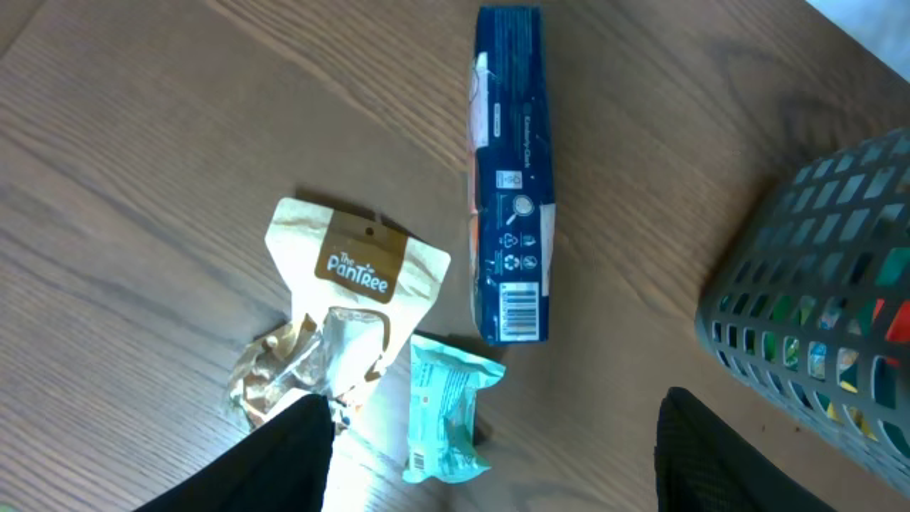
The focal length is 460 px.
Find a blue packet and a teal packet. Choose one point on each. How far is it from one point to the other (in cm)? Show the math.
Blue packet: at (509, 187), depth ≈ 36.5 cm
Teal packet: at (450, 371), depth ≈ 39.4 cm
Difference across the image ≈ 16.0 cm
Depth difference = 39.4 - 36.5 = 2.9 cm
Distance = √(difference across the image² + depth difference²) = √(16.0² + 2.9²) = 16.3 cm
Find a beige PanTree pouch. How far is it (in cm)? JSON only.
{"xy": [361, 272], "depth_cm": 38.1}
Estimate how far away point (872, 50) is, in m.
0.480
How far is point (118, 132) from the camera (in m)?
0.397
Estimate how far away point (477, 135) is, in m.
0.371
